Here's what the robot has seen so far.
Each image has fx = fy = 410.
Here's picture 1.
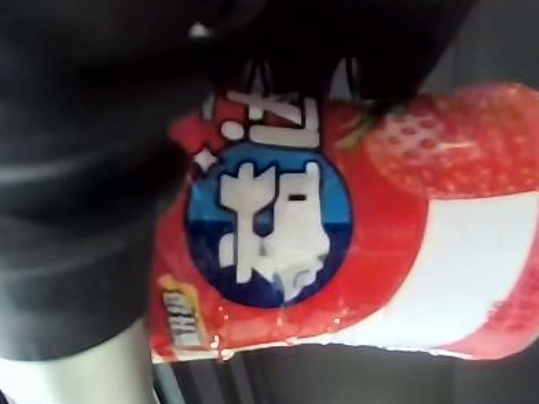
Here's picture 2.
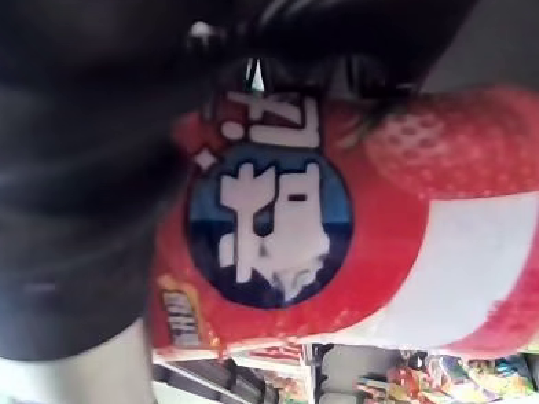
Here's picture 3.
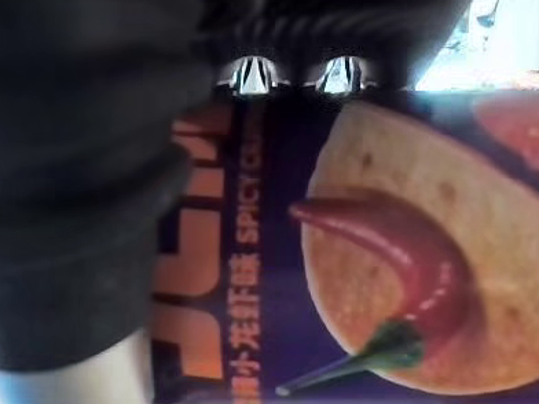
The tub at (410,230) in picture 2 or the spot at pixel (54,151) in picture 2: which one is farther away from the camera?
tub at (410,230) in picture 2
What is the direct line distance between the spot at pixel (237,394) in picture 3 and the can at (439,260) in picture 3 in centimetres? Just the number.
4.3
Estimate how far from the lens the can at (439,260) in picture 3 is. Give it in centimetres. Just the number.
7.3
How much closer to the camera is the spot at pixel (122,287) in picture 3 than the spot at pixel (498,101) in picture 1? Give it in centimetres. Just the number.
3.9
